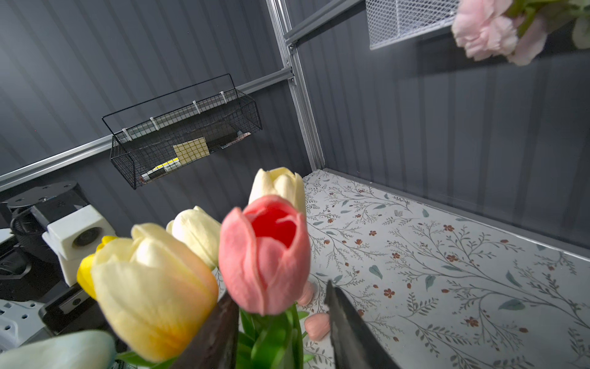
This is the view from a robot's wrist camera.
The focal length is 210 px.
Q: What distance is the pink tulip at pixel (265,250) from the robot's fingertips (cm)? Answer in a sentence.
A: The pink tulip at pixel (265,250) is located 4.0 centimeters from the end effector's fingertips.
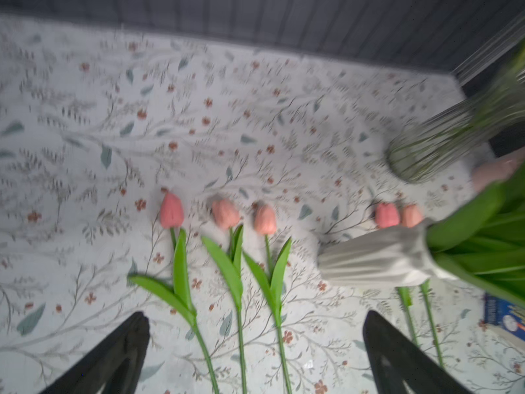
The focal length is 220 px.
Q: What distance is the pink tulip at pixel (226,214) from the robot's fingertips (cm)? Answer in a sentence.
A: The pink tulip at pixel (226,214) is located 22.8 centimeters from the end effector's fingertips.
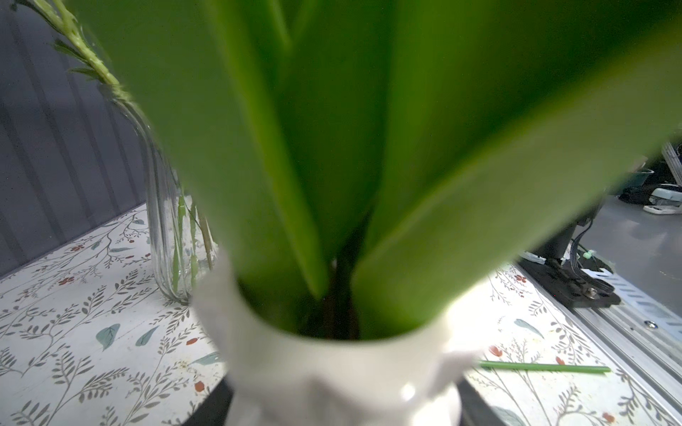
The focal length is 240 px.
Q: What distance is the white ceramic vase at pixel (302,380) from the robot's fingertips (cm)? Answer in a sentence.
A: The white ceramic vase at pixel (302,380) is located 5.1 centimeters from the end effector's fingertips.
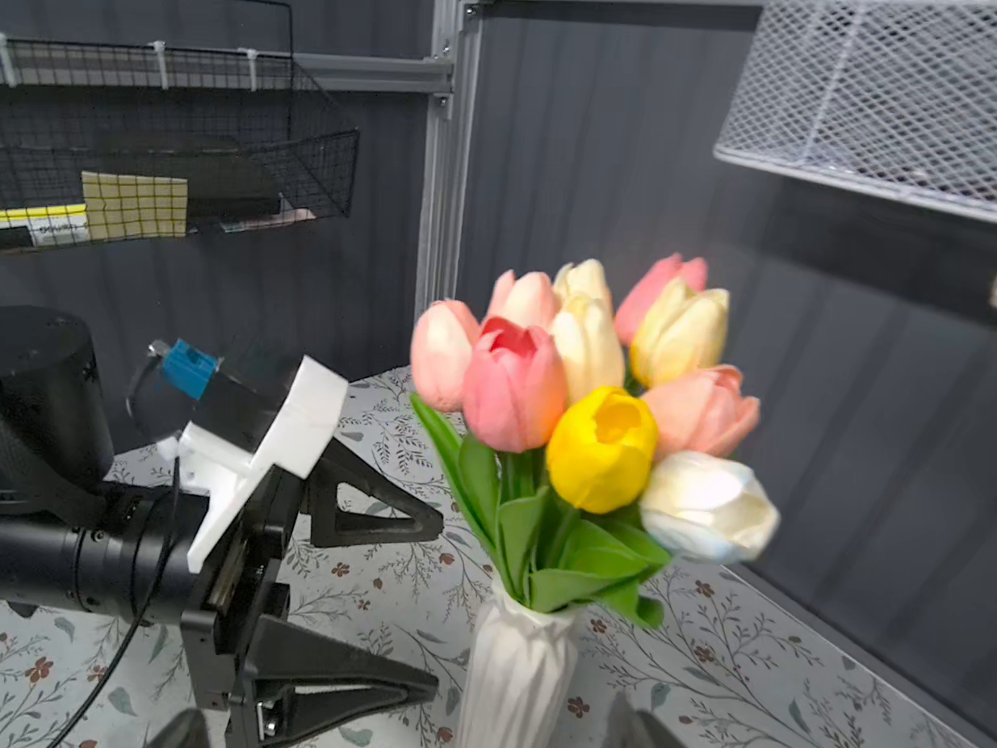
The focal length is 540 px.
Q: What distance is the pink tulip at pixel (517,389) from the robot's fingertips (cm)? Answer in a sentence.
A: The pink tulip at pixel (517,389) is located 10.9 centimeters from the end effector's fingertips.
